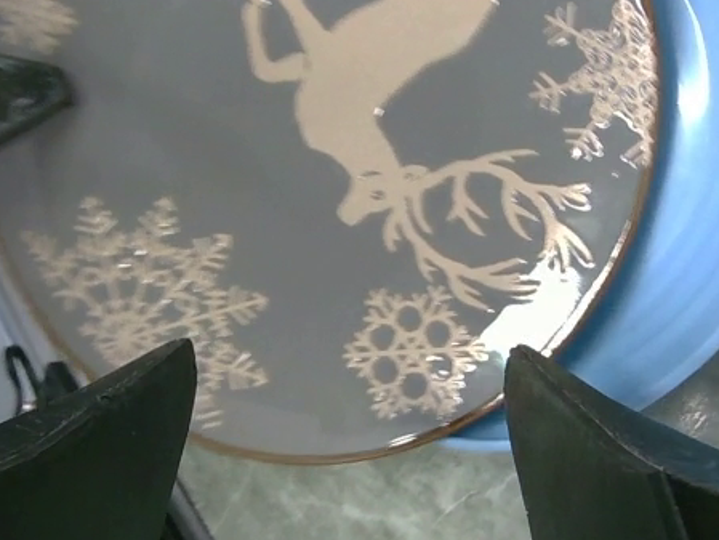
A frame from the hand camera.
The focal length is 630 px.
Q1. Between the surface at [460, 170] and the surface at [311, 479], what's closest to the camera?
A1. surface at [460, 170]

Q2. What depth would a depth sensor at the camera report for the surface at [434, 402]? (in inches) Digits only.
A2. 7.5

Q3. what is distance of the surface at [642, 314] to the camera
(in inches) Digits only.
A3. 6.8

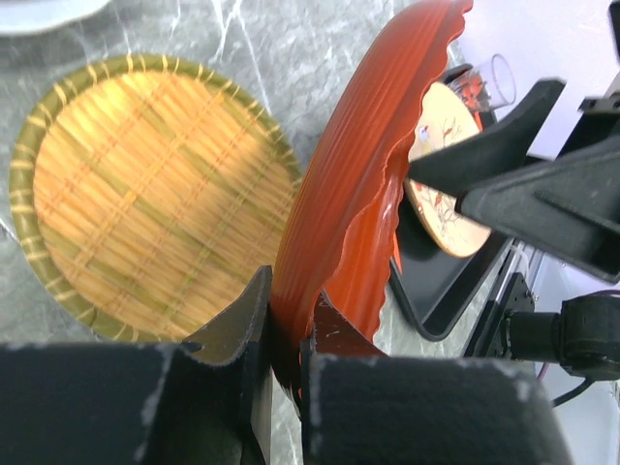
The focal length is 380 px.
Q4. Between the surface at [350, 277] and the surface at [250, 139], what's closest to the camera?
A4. surface at [350, 277]

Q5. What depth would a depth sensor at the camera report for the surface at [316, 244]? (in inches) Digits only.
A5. 3.5

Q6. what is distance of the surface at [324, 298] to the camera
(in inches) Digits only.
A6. 4.4

